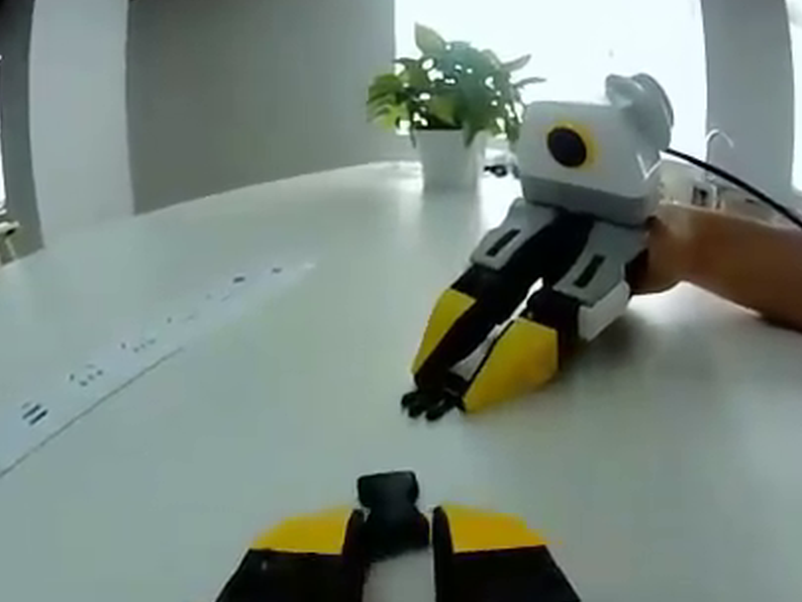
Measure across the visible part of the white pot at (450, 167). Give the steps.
True size: about 12.5 cm
Edge pixels: (422, 160), (482, 160)
Apparent size = 482 - 422 = 60 px
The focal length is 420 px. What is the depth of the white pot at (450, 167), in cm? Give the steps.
Distance from the camera = focal length * true size / apparent size = 420 * 12.5 / 60 = 87.5 cm
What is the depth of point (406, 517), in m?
0.12
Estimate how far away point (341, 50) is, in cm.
210.8
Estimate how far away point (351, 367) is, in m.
0.22
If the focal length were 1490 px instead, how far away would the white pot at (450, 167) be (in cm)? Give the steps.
Distance from the camera = focal length * true size / apparent size = 1490 * 12.5 / 60 = 310.4 cm
